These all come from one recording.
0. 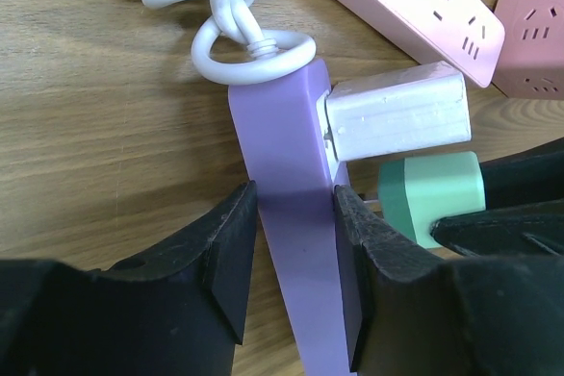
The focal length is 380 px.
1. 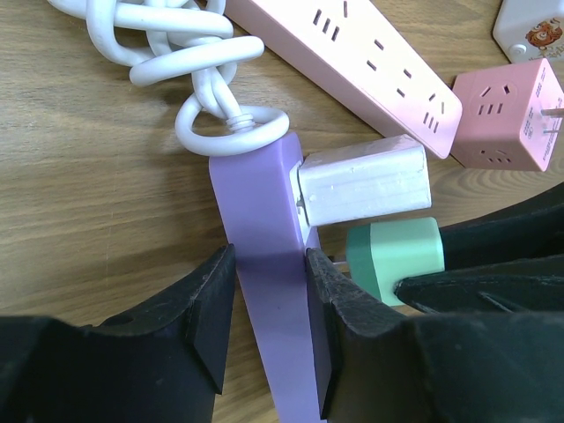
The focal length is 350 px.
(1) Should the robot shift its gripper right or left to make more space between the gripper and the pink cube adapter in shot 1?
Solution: left
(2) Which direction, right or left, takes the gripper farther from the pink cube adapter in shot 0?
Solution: left
